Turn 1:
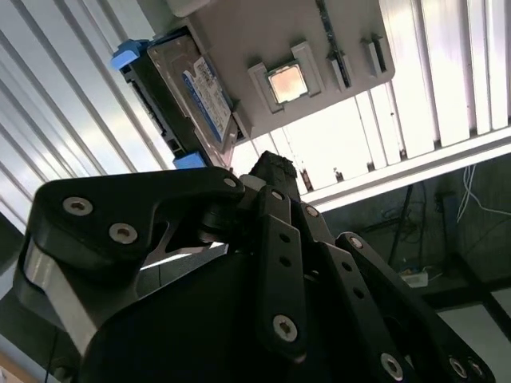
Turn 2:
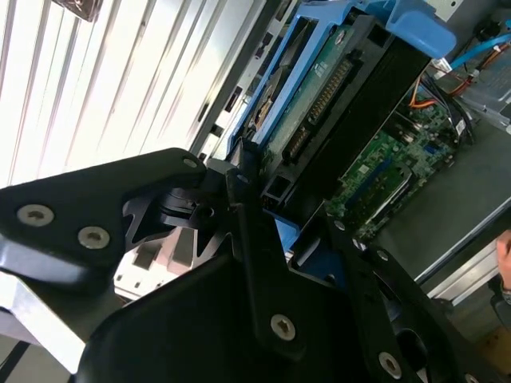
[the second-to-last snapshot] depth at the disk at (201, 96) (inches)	9.7
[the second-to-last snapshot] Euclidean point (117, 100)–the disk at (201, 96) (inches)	6.4
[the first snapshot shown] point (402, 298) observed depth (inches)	4.0
